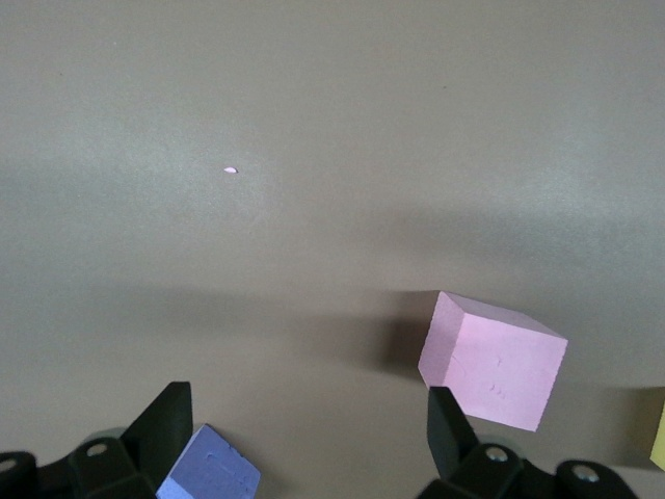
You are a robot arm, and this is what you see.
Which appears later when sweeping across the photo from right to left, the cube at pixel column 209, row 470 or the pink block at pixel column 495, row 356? the cube
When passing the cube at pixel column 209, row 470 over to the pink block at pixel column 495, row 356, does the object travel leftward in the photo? no
